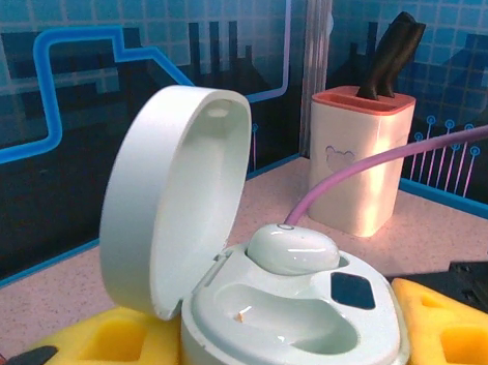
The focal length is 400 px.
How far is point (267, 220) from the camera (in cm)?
65.8
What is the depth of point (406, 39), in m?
0.56
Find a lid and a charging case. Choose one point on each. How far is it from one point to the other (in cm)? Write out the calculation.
Lid: at (171, 225), depth ≈ 7.6 cm
Charging case: at (314, 339), depth ≈ 6.6 cm
Difference in the image plane ≈ 3.1 cm
Depth difference = 7.6 - 6.6 = 1.0 cm
Straight-line distance = √(difference in the image plane² + depth difference²) = √(3.1² + 1.0²) = 3.3 cm
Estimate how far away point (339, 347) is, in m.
0.06
